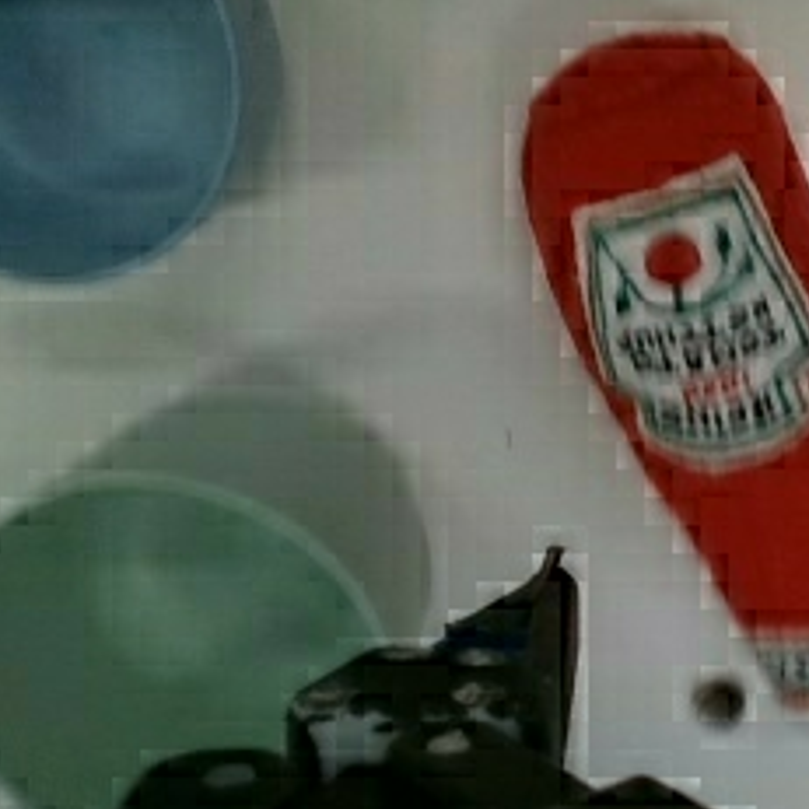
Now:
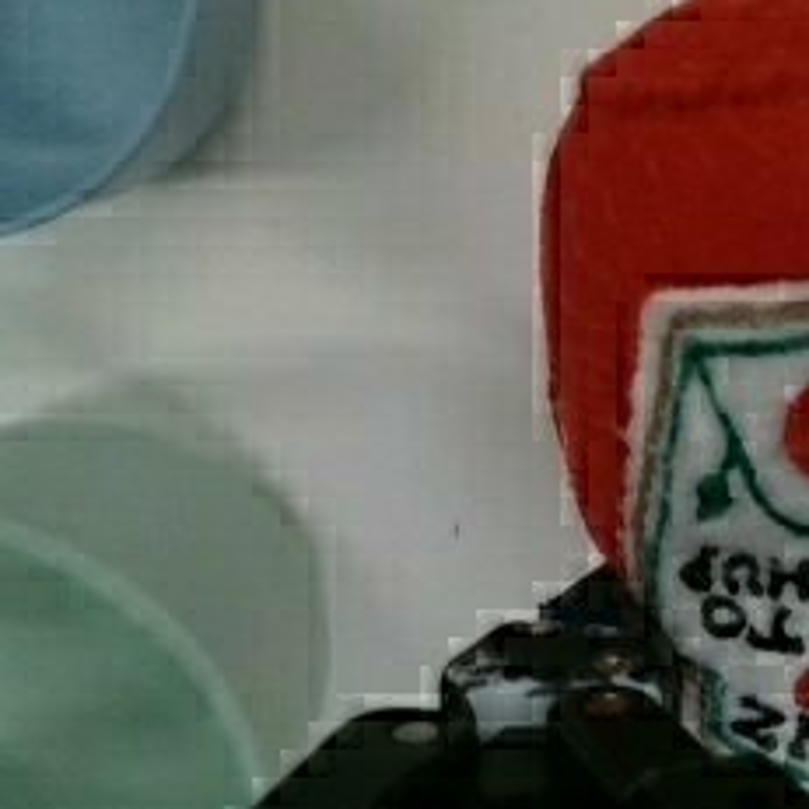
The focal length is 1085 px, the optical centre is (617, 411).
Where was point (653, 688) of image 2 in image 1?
on the gripper
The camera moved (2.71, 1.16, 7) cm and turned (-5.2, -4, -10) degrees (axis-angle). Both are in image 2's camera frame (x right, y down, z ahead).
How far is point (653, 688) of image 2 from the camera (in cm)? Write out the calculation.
In image 1: it moves with the camera, so can't triangulate
Depth by eye ≈ 12.1 cm
